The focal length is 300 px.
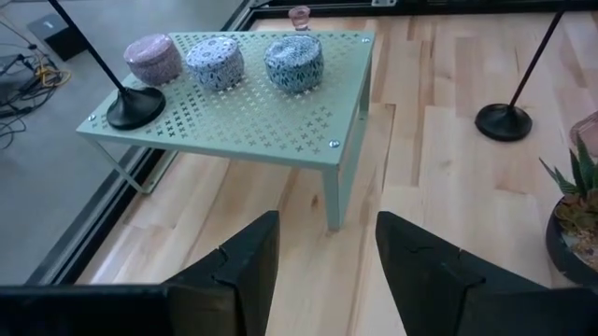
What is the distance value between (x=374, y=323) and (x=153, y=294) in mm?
315

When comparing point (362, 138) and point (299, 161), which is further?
point (362, 138)

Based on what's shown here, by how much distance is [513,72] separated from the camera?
0.48 meters

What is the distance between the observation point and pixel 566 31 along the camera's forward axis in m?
0.52

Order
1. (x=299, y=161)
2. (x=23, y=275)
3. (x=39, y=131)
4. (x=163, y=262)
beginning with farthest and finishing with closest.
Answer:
(x=39, y=131), (x=23, y=275), (x=163, y=262), (x=299, y=161)

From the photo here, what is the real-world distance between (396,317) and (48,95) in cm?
303.7

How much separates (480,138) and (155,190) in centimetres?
47.6

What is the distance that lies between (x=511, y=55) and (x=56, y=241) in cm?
195.0

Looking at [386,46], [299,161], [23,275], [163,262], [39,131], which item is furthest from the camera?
[39,131]

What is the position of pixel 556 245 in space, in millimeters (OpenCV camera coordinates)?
(245, 72, 288)

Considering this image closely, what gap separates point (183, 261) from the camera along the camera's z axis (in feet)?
1.24

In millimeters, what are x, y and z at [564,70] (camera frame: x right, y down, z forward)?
(406, -154, 462)

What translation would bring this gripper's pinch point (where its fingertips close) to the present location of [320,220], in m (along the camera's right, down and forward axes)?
(0.014, 0.045, 0.272)

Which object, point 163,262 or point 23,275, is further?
point 23,275

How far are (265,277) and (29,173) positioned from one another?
242.7 cm

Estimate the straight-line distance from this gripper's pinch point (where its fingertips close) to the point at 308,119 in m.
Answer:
0.20

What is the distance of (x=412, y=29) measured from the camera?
59.9 centimetres

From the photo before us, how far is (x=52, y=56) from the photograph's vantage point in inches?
105.75

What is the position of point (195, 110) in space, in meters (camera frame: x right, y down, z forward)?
(-0.118, -0.066, 0.335)

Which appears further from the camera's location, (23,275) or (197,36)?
(23,275)

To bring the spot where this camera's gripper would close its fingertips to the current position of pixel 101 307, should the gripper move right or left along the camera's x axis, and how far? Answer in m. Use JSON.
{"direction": "left", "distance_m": 0.034}

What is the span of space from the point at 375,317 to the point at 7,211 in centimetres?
221.3

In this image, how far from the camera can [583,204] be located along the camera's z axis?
0.862 ft

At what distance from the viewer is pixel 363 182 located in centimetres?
40.4

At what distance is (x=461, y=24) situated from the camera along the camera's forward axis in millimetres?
582

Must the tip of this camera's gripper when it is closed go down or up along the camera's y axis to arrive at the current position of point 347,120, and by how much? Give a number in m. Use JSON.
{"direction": "up", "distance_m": 0.066}

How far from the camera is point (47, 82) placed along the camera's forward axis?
2476 mm
